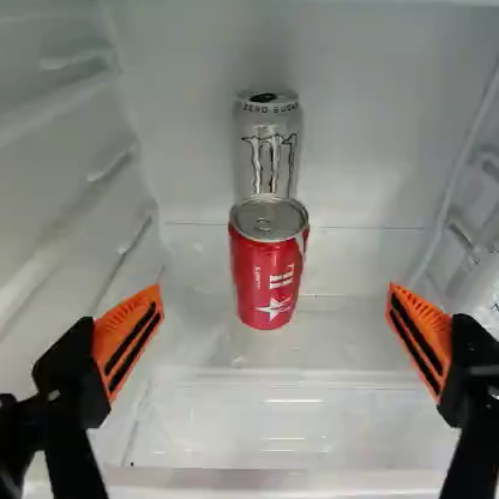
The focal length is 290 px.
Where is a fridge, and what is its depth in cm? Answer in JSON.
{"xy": [61, 70], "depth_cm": 20.5}
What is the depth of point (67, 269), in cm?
22.0
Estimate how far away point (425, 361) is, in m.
0.135
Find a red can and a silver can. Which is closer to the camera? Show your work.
Red can: at (269, 228), depth ~ 18.4 cm
Silver can: at (266, 115), depth ~ 23.2 cm
Compare the depths: 18.4 < 23.2
Closer: red can
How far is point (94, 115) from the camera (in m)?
0.243
